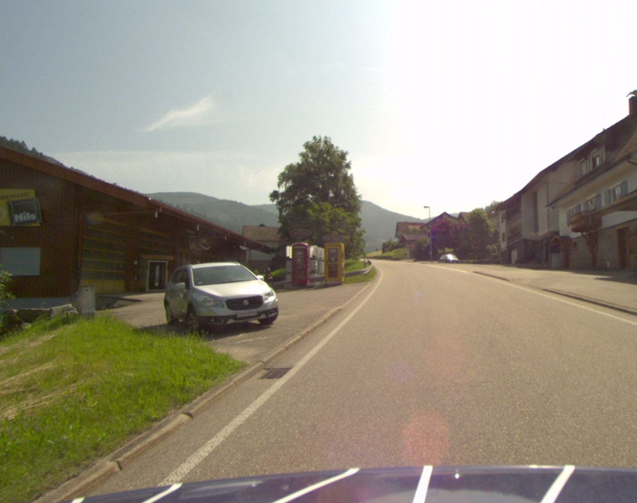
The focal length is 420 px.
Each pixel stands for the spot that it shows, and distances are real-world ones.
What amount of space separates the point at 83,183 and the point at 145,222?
8651 mm

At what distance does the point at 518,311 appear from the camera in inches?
406

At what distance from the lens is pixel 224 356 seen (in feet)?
26.6

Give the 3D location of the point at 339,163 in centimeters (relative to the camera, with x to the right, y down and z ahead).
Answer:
(383, -1272, 6200)

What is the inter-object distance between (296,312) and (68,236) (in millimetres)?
17520

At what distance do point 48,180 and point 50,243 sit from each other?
3341 millimetres

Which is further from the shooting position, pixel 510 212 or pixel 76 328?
pixel 510 212

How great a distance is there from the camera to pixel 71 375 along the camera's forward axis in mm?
6926

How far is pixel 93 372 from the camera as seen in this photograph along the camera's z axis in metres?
7.08

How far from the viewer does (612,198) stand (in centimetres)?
2133

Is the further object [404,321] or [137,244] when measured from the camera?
[137,244]

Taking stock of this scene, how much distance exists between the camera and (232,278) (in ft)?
39.4

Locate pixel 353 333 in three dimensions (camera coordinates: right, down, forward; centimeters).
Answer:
(87, 182, 933)

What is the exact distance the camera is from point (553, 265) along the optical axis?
3330cm

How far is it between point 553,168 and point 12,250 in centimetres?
3880

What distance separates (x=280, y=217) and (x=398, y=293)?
130ft

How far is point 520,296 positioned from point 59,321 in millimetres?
14469

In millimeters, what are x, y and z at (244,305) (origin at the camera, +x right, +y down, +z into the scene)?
(-1410, 1162, 9662)

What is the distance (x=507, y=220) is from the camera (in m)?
52.0

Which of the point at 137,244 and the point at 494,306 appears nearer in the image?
the point at 494,306

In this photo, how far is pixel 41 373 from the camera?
302 inches

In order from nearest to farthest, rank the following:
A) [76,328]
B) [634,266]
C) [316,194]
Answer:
[76,328]
[634,266]
[316,194]

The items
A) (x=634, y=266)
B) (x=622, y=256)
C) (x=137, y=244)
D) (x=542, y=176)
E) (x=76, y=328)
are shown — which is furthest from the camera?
(x=542, y=176)
